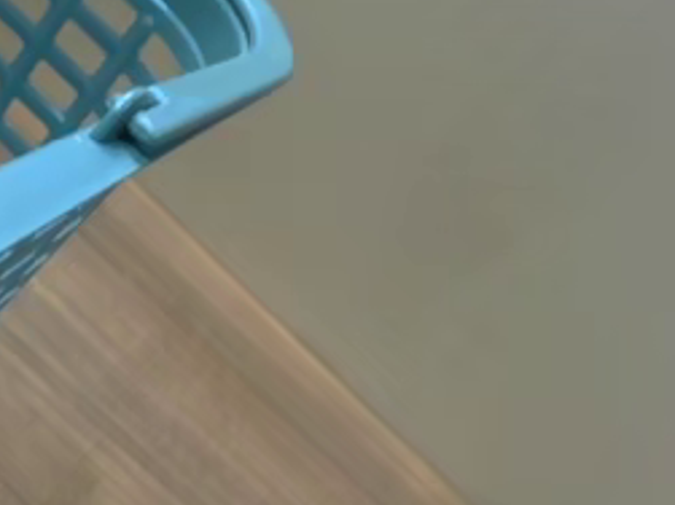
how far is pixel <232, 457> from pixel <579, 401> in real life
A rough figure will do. Roughly 280 mm
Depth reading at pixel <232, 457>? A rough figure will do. Roughly 590 mm
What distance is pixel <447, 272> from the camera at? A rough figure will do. Roughly 695 mm
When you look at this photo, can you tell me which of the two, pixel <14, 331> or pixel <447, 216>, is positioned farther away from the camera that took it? Pixel <447, 216>
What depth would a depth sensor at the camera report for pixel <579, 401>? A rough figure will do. Roughly 695 mm
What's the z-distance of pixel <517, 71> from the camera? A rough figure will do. Roughly 634 mm
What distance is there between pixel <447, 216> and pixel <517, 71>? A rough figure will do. Roughly 118 mm
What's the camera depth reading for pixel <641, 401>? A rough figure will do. Roughly 680 mm
